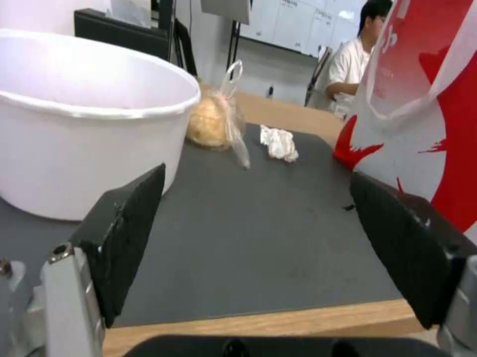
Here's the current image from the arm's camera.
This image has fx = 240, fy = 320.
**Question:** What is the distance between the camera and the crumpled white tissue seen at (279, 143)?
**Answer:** 440 millimeters

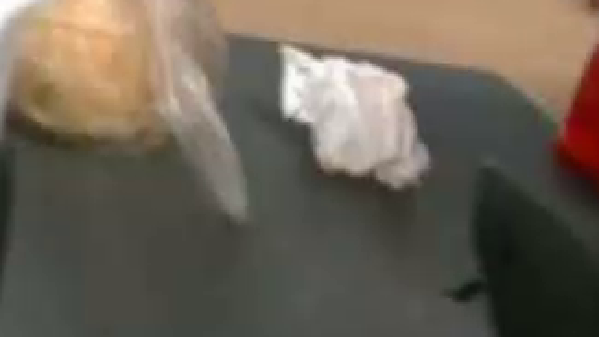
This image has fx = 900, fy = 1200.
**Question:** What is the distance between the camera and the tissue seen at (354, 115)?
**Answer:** 422 millimeters

